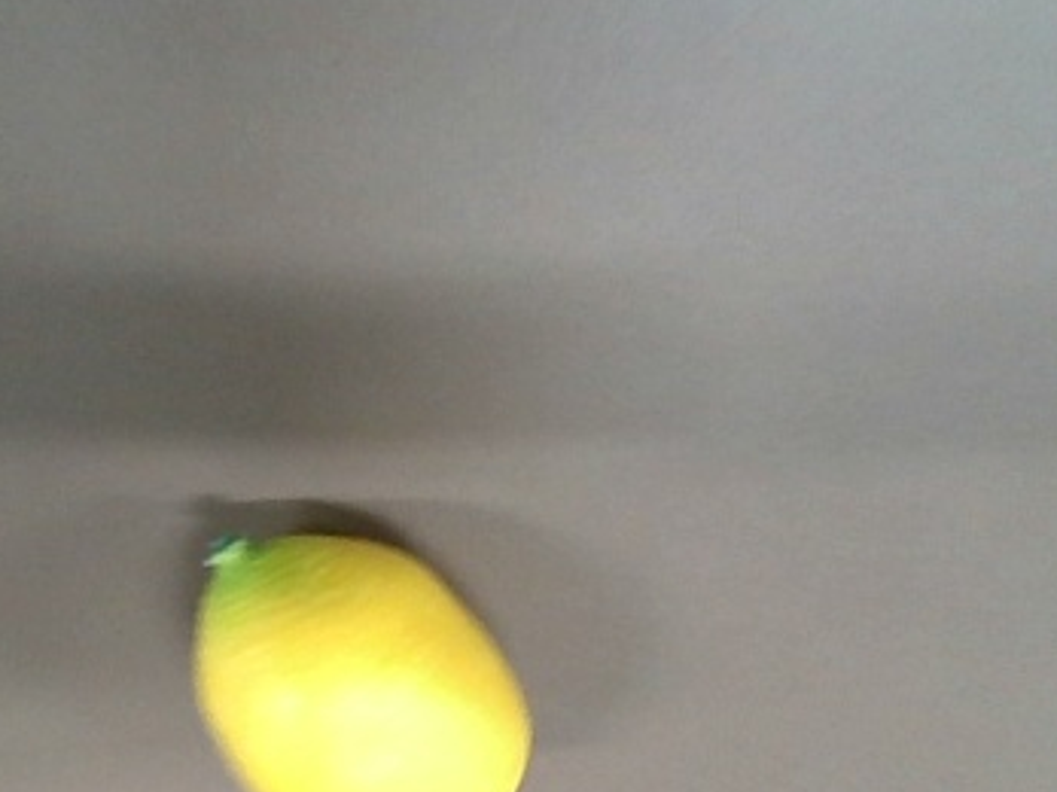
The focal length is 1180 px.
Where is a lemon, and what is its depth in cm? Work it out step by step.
Position in the image: (360, 702)
Edges: (227, 767), (471, 611)
Apparent size = sqrt((471 - 227)^2 + (767 - 611)^2) = 290 px
Real size ≈ 5.9 cm
Distance from the camera = focal length * real size / apparent size = 1180 * 5.9 / 290 = 24.0 cm
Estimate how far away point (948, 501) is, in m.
0.256
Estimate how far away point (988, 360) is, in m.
0.240
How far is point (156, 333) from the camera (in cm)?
23.7
